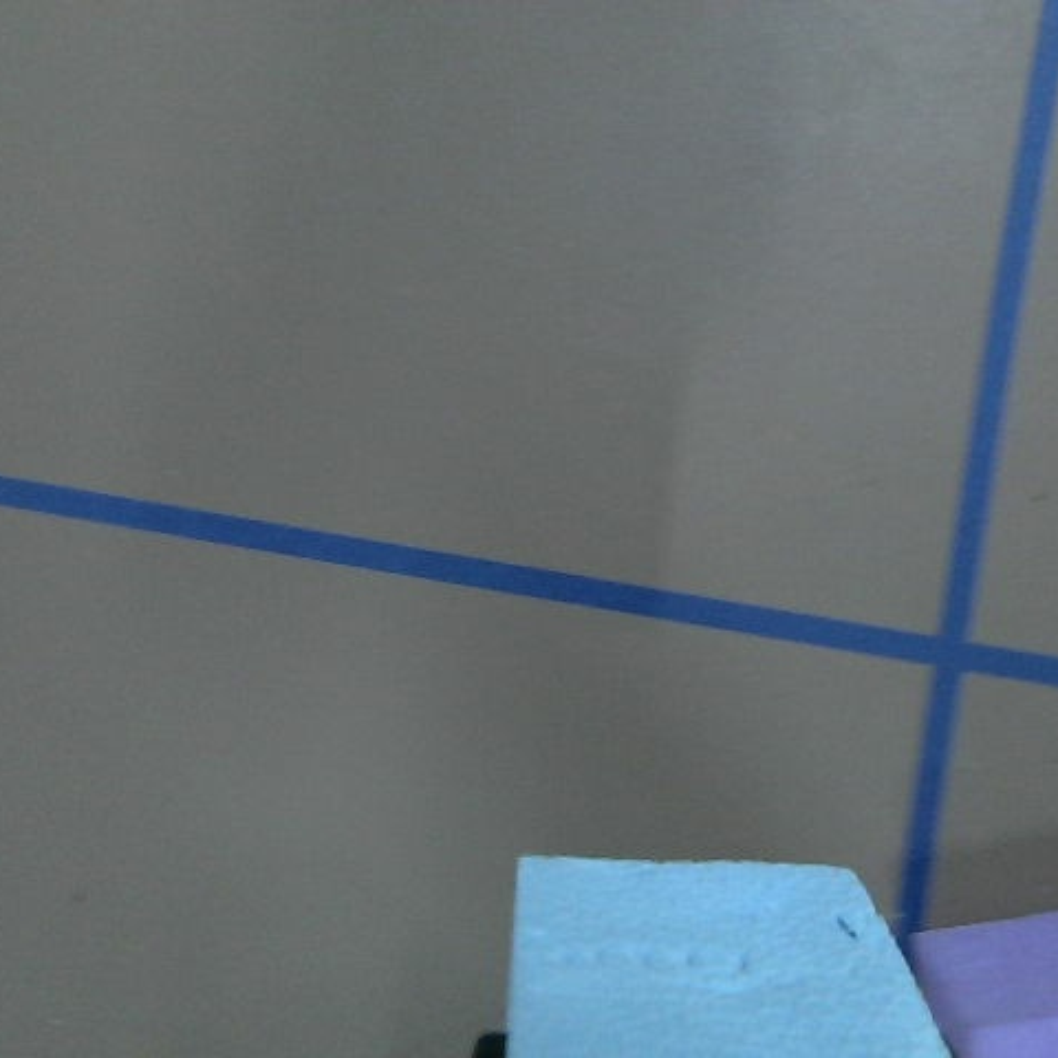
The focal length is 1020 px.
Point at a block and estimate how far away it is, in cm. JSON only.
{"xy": [642, 959], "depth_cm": 14.3}
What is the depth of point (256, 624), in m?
0.34
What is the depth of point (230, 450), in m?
0.34
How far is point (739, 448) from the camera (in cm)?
33.3
